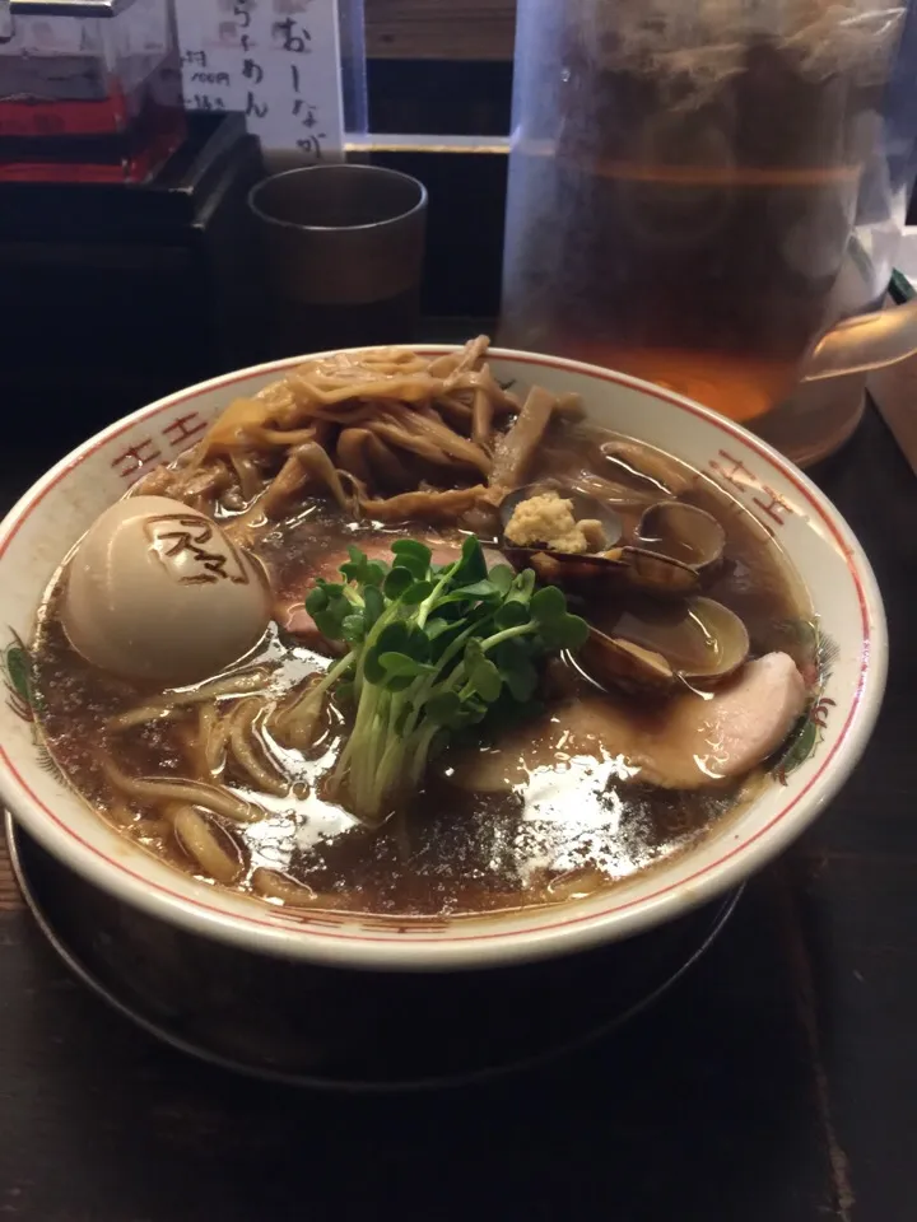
the metal cup located at (340, 255) vs the surface at (94, 470) nearer: the surface at (94, 470)
the sliced chashu pork located at (655, 735) camera distance: 41cm
range the surface at (195, 863) to the metal cup located at (340, 255): 26cm
the surface at (195, 863) observed depth: 37cm
the surface at (313, 463) vs the surface at (117, 777) farther: the surface at (313, 463)
true distance the surface at (117, 777) to the sliced chashu pork located at (655, 735): 14cm
estimated 3D distance, the surface at (313, 463) to the surface at (94, 470): 7cm
